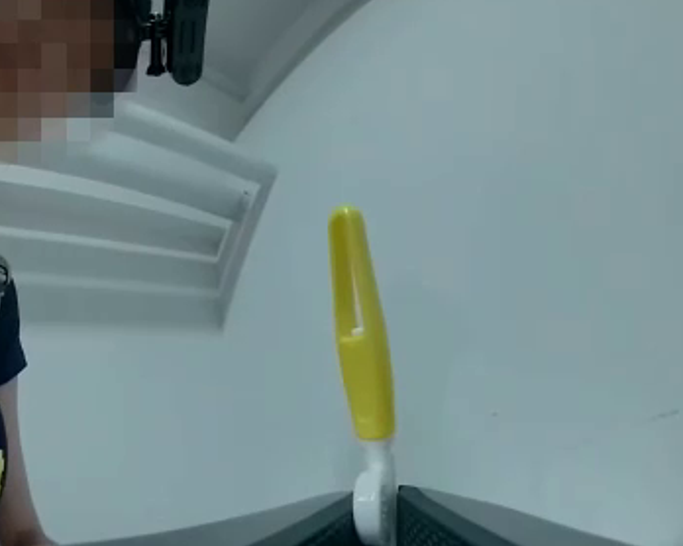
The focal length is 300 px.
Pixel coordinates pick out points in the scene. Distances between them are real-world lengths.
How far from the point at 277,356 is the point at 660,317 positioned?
37.42 inches

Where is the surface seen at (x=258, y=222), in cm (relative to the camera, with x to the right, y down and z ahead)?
(-31.6, -19.4, 114.9)

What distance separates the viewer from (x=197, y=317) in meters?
1.20

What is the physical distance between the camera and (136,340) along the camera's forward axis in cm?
100.7

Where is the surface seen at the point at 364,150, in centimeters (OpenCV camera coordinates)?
(5.6, -34.2, 82.4)

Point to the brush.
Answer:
(362, 330)

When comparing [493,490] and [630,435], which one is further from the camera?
[493,490]

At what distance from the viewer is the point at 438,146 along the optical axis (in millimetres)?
657

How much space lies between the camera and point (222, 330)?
1.22m

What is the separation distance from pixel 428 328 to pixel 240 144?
1339 millimetres

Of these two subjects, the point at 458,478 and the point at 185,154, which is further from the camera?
the point at 185,154

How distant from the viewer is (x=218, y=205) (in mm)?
1187

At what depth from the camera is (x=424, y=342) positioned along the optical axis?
0.57 m

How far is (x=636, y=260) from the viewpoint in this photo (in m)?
0.34

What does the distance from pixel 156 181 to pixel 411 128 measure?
854 millimetres

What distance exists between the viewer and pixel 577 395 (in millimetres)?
354

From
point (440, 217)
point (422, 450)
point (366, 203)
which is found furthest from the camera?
point (366, 203)

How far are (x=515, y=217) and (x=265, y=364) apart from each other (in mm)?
838
